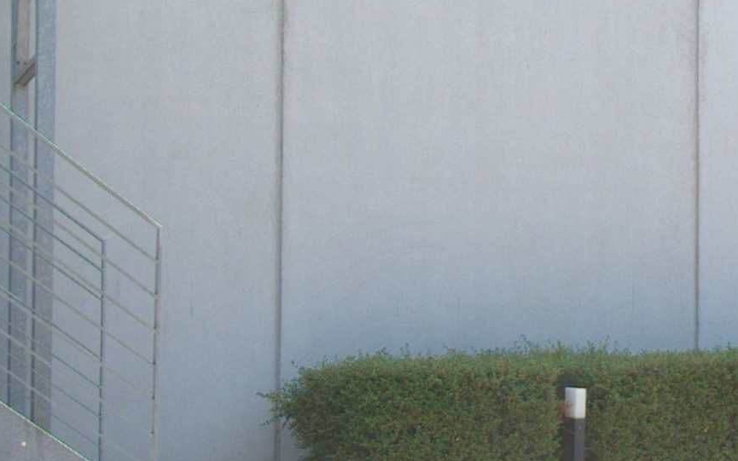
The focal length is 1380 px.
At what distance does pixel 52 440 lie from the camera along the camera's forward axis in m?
6.09

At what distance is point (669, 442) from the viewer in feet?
24.2

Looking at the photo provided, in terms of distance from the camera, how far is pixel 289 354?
7856mm

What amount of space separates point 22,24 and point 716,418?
416 centimetres

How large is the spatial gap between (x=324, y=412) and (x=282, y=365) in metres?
0.67

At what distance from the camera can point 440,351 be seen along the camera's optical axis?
26.9 feet

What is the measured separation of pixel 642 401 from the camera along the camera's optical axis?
728cm

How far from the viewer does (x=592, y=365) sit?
7.40m

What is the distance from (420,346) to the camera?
812 cm

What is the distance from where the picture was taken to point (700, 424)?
743 cm

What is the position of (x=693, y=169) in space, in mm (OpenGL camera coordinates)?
(2133, 390, -8944)

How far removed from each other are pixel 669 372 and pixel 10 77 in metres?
3.76

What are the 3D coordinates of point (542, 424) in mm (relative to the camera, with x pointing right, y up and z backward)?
(893, -959, -7046)

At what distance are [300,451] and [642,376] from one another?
6.47 feet

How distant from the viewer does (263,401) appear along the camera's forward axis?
780 cm

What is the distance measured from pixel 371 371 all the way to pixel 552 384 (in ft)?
3.25

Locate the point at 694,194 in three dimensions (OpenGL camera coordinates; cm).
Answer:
(215, 23, -897)
